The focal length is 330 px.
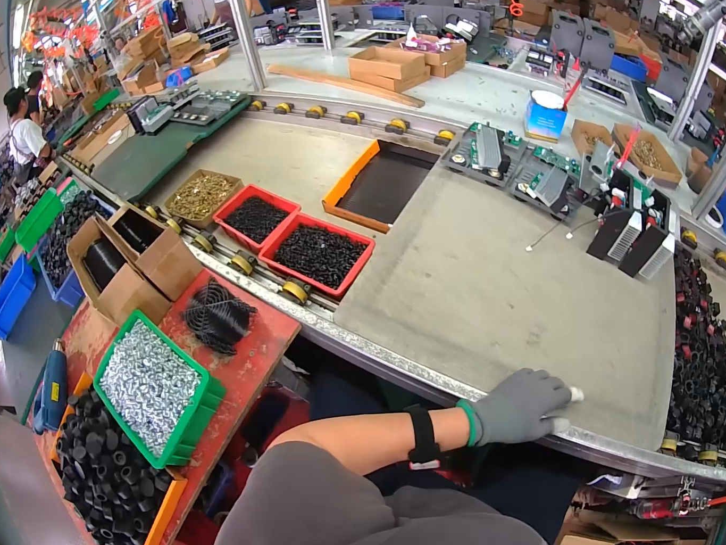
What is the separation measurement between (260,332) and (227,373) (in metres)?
0.090

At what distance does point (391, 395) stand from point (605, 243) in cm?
54.2

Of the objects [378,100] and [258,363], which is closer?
[258,363]

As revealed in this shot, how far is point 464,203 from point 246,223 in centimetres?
47.9

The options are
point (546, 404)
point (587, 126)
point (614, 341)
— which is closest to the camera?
point (546, 404)

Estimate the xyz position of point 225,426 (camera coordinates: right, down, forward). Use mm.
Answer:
(-215, 232, 429)

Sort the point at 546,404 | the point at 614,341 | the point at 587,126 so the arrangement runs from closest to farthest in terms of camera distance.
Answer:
the point at 546,404 → the point at 614,341 → the point at 587,126

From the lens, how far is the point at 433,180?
2.161 ft

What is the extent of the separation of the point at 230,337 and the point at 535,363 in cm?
48.1

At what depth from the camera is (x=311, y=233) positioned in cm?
63.7

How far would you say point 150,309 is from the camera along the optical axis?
1.715 ft

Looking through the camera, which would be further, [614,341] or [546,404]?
[614,341]

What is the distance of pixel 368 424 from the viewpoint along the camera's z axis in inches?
13.16

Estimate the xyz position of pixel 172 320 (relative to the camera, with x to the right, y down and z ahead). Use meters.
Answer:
(-0.372, 0.091, 0.551)

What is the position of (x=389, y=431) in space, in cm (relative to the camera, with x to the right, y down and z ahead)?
(2.6, 17.3, 32.5)

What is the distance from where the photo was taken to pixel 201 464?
396 mm

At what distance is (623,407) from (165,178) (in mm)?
1260

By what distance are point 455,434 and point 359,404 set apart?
377 millimetres

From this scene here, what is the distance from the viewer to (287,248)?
623 millimetres

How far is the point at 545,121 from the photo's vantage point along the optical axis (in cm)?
65.4

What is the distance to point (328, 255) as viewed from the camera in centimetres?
60.4

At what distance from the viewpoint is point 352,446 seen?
0.308 meters

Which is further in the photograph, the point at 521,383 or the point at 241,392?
the point at 241,392
